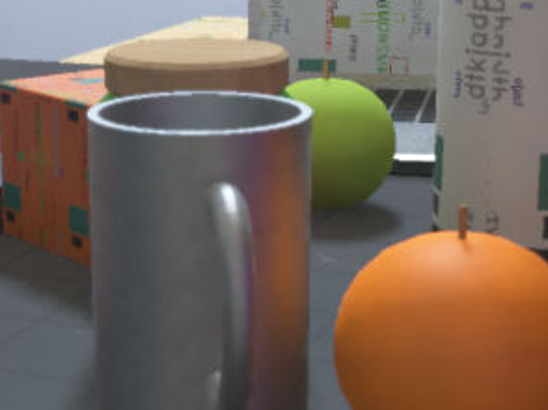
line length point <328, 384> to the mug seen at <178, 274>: 10.4 centimetres
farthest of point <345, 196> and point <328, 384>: point <345, 196>
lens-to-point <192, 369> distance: 44.1 centimetres
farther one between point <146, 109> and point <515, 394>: point <146, 109>
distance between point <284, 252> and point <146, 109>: 7.5 centimetres
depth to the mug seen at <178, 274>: 43.4 centimetres
